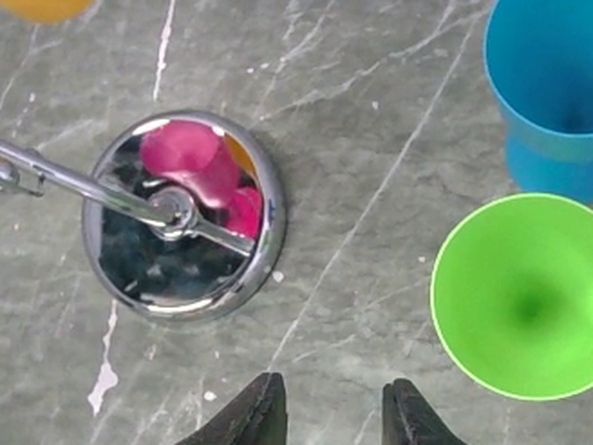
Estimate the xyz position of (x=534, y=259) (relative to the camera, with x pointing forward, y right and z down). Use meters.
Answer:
(0.336, 0.115, 0.018)

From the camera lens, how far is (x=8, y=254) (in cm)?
54.8

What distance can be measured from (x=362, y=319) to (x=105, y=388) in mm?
192

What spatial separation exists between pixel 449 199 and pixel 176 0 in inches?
9.69

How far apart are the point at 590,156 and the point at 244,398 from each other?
0.235 meters

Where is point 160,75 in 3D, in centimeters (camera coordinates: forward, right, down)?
(53.3, -9.6, -10.4)

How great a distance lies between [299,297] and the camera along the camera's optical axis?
476 millimetres

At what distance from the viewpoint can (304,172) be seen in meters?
0.489

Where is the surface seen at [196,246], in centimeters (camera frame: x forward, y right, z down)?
(48.0, -6.6, 1.7)

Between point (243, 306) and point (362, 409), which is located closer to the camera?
point (362, 409)

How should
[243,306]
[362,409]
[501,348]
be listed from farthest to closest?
1. [243,306]
2. [362,409]
3. [501,348]

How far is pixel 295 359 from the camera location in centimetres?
47.0

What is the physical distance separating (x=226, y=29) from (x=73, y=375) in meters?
0.269

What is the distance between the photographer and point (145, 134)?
50.1 centimetres

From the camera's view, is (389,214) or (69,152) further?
(69,152)

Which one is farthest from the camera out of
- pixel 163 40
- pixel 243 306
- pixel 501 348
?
pixel 163 40

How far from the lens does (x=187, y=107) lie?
0.522 meters

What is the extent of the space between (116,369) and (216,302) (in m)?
0.097

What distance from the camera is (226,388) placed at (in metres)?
0.481

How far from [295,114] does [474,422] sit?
23.6 cm

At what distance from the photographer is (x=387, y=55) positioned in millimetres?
484

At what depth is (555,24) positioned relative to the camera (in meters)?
0.337
